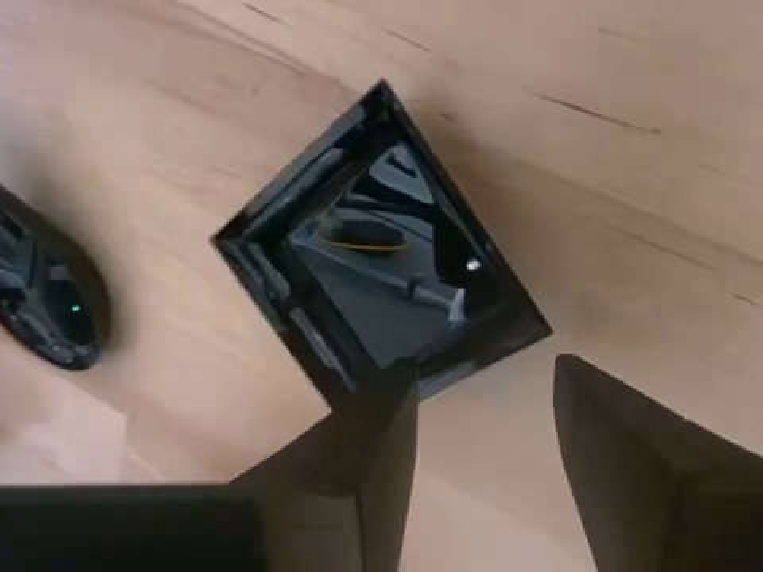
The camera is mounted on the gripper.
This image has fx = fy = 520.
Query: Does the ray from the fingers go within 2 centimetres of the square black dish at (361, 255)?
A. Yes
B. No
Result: B.
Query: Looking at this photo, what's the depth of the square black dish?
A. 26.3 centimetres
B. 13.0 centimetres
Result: B.
